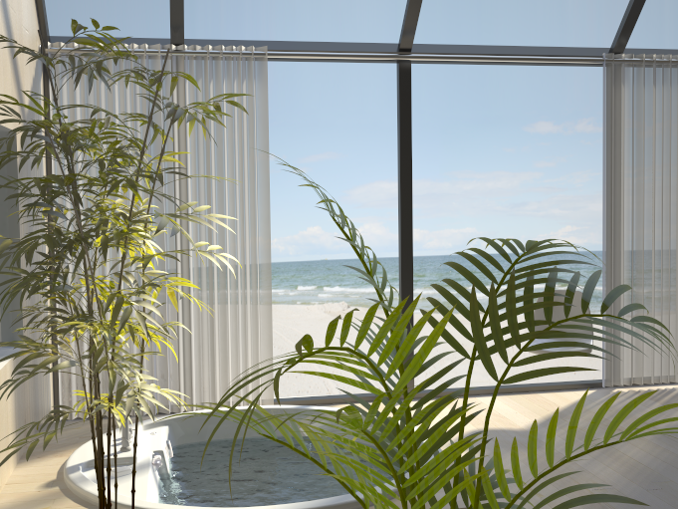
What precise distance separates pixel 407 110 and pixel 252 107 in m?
0.95

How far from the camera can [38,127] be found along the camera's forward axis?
2.46 meters

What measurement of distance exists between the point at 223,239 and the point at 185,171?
0.43m

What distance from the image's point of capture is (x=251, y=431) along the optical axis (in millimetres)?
4556

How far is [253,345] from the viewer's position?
512cm

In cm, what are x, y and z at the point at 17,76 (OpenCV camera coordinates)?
(-147, -81, 402)

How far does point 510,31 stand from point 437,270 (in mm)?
4415

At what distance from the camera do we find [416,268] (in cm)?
1581

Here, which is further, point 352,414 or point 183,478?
point 183,478

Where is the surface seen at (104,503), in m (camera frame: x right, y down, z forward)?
(-0.67, 0.71, 2.55)

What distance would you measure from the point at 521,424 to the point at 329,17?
11843 millimetres

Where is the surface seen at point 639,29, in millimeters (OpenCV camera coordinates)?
(5232, -3916, 15236)

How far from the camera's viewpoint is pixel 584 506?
352 cm

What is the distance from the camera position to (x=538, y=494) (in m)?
3.67

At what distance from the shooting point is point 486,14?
15487 mm

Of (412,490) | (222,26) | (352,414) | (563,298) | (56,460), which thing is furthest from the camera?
(222,26)

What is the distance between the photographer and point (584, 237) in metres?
15.6

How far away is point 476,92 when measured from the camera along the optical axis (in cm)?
1560

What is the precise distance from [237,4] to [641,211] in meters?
11.1

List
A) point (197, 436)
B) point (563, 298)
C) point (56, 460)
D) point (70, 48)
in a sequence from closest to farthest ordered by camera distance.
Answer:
point (56, 460) → point (197, 436) → point (70, 48) → point (563, 298)

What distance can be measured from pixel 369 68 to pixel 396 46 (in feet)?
34.4

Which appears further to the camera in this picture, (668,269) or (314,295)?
(314,295)
